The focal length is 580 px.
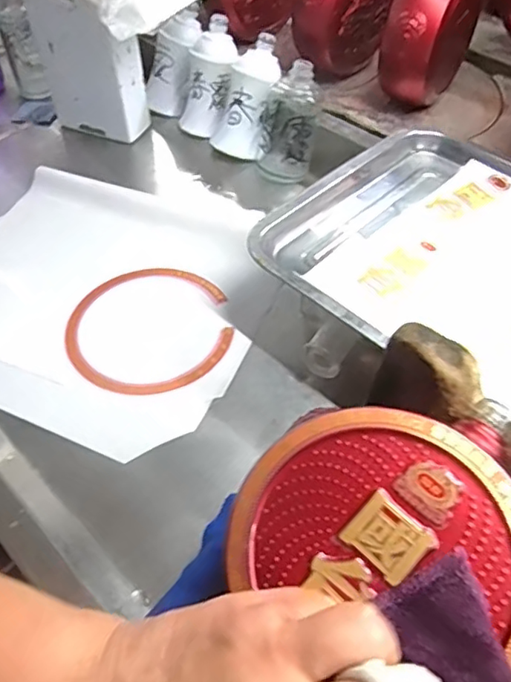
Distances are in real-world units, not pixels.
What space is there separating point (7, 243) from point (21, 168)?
7.58 inches

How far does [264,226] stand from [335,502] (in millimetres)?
262

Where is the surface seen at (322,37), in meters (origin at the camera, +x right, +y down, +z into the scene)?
(0.072, -0.328, 0.628)

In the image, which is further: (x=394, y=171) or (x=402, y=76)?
(x=402, y=76)

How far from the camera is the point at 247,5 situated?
741 mm

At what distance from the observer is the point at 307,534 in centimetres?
25.7

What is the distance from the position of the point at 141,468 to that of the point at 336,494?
0.591 ft

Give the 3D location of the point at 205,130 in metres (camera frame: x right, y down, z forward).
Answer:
(-0.059, -0.244, 0.667)

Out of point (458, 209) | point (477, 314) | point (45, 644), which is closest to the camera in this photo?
point (45, 644)

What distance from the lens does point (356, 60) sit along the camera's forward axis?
0.69 m

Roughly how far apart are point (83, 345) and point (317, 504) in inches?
10.47

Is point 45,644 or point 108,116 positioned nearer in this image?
point 45,644

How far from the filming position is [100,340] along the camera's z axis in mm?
461

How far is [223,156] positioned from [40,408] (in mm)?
362

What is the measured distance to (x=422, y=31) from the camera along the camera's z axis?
0.56 meters

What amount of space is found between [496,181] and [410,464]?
0.36 m

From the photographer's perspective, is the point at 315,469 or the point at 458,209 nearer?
the point at 315,469

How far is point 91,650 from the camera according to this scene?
8.21 inches

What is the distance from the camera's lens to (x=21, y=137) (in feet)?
2.28

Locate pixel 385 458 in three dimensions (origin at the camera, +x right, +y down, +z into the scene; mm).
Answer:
(58, 53, 263)

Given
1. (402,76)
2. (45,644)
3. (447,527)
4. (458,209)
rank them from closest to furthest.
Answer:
(45,644)
(447,527)
(458,209)
(402,76)

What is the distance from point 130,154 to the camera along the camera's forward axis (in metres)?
0.68

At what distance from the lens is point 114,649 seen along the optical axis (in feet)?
0.68
